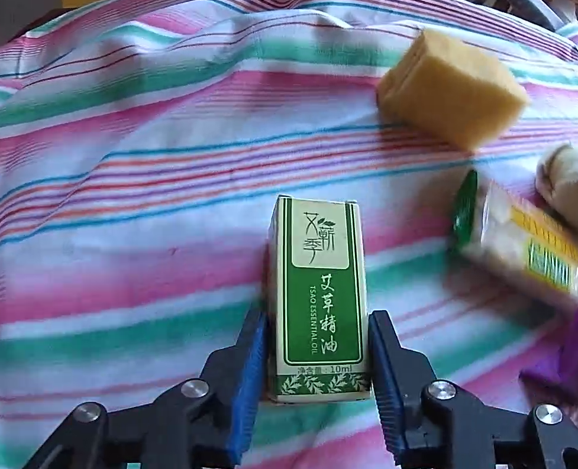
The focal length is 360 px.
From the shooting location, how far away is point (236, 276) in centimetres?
14.6

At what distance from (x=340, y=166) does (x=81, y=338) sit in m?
0.142

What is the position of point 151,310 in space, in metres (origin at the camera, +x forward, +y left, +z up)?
(0.134, 0.055, -0.030)

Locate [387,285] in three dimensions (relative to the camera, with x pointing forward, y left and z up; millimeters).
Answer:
(154, -43, -22)

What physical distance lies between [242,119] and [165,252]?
0.076 m

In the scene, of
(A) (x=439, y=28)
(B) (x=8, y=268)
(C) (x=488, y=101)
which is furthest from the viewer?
(A) (x=439, y=28)

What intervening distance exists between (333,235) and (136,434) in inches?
3.41

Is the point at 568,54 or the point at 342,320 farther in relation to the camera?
the point at 568,54

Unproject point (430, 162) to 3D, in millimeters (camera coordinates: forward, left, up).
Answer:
(188, -79, 40)

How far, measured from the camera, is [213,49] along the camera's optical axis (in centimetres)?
17.8

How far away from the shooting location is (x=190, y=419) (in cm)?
6.9

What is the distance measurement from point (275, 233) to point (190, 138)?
0.242ft

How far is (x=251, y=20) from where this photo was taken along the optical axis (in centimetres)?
18.6

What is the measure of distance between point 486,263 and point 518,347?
0.047 meters

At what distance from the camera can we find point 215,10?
0.673ft

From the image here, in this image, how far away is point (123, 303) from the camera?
133mm

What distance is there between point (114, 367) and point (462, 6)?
0.366 meters

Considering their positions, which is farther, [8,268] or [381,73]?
[381,73]

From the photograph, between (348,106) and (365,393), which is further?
(348,106)

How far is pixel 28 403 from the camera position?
108 mm

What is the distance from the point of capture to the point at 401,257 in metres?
0.160

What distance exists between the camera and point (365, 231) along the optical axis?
0.163 m

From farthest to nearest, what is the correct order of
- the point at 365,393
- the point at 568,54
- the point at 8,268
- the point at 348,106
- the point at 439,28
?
the point at 568,54 > the point at 439,28 > the point at 348,106 > the point at 8,268 > the point at 365,393
